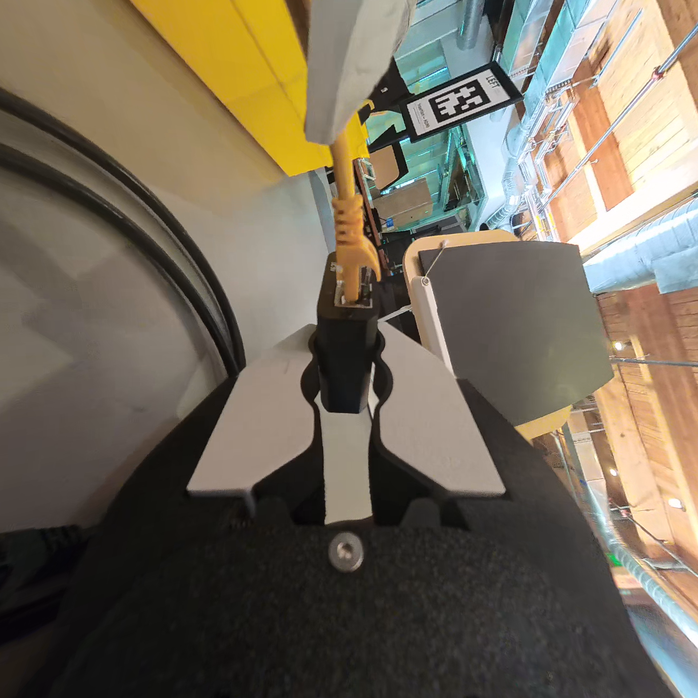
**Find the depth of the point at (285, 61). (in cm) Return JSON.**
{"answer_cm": 21.3}

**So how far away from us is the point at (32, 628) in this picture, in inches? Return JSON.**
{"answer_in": 2.7}

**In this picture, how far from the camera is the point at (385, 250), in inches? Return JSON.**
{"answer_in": 95.5}

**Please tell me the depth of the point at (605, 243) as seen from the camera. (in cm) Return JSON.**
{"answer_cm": 335.5}

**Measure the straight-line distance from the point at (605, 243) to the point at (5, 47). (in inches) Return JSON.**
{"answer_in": 181.2}

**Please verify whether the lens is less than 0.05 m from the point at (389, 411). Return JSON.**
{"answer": false}

